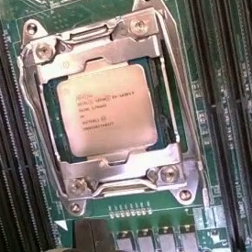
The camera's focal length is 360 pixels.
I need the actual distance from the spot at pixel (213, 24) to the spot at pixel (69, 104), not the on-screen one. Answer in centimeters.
roughly 7.3cm

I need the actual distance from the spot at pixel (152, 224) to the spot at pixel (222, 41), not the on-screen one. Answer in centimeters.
roughly 9.3cm

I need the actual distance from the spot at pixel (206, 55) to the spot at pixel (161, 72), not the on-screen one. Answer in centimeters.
roughly 2.0cm

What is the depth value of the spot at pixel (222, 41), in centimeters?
roughly 16.5cm

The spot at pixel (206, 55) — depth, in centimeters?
roughly 16.7cm

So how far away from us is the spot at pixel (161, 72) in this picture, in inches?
roughly 6.6in

